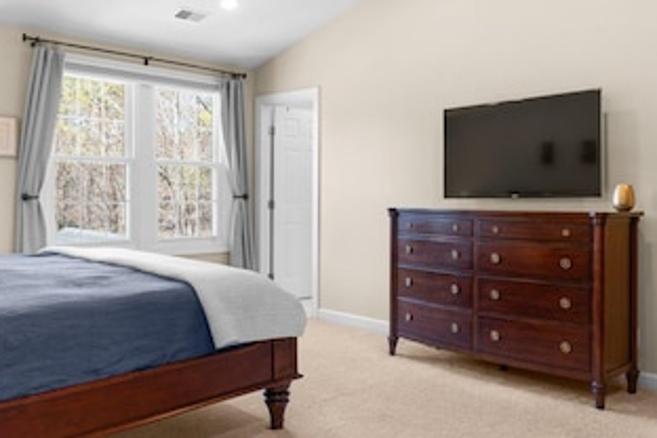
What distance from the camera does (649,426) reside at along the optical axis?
10.7 ft

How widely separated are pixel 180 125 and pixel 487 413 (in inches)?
153

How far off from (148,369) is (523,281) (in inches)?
84.8

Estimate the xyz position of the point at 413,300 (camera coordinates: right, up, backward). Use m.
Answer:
(0.56, -0.53, -4.41)

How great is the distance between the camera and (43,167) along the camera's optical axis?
4.99m

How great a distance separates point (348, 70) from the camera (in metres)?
5.42

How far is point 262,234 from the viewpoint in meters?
6.43

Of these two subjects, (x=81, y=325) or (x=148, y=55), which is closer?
(x=81, y=325)

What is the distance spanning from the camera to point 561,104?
3983 millimetres

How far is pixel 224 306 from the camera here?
2.88 m

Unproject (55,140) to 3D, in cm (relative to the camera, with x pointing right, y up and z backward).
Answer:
(-221, 65, -521)

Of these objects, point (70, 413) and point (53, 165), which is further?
point (53, 165)

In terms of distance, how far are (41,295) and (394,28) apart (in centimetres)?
350

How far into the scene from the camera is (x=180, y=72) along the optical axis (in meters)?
5.84

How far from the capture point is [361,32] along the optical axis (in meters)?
5.29

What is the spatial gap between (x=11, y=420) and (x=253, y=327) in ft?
3.44

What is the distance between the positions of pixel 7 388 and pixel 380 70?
3739mm

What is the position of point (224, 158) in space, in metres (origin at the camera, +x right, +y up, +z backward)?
(-1.01, 0.59, -6.26)

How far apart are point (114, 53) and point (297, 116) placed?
1.91 meters

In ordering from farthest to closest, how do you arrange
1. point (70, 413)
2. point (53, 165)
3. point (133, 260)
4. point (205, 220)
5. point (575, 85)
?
point (205, 220)
point (53, 165)
point (575, 85)
point (133, 260)
point (70, 413)

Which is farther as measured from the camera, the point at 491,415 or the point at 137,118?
the point at 137,118

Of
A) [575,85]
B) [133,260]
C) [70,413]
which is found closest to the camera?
[70,413]

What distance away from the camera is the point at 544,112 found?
13.3ft
